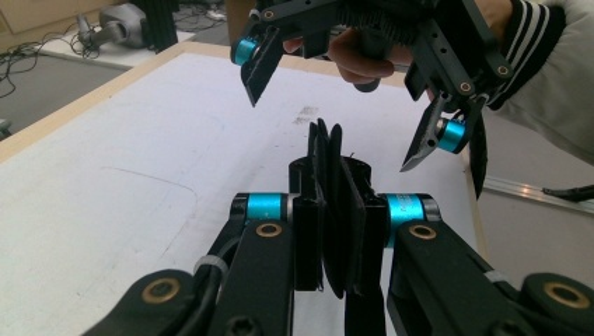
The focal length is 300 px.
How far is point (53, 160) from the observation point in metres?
0.344

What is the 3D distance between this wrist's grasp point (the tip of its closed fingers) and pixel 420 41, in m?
0.111

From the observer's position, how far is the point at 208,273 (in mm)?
63

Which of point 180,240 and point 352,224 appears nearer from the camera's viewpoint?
point 352,224

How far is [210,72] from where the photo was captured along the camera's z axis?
535mm

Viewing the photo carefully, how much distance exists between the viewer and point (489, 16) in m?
0.222

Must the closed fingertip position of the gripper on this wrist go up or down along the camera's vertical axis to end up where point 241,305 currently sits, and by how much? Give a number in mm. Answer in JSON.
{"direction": "down", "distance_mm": 17}

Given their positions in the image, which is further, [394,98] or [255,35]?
[394,98]

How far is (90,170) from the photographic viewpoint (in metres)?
0.334

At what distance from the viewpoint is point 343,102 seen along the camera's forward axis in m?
0.470

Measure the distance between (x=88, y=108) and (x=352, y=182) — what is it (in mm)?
475

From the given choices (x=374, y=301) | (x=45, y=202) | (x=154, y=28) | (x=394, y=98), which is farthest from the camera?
(x=154, y=28)

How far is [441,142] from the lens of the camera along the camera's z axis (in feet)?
0.503

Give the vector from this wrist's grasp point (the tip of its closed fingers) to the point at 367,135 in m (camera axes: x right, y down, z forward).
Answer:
(0.085, -0.049, 0.294)

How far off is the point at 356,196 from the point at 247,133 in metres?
0.328

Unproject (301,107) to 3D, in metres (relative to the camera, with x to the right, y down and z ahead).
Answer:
(0.009, -0.088, 0.454)

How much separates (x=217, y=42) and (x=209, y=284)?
2.575m

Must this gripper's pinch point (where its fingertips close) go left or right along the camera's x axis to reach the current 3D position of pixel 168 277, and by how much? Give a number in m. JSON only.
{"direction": "left", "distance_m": 0.035}

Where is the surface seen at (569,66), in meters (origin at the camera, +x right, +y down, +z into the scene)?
(0.211, -0.077, 0.233)

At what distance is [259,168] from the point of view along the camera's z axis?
1.132ft

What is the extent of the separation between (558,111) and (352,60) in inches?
7.34

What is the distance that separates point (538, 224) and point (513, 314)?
1492mm

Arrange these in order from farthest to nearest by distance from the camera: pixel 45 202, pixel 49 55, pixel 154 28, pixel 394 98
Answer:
pixel 49 55 → pixel 154 28 → pixel 394 98 → pixel 45 202

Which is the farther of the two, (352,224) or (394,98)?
(394,98)

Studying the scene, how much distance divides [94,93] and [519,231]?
142.9 cm

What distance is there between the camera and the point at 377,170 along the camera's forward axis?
0.353 metres

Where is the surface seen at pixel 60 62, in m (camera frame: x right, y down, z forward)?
(-1.574, -0.698, 2.013)
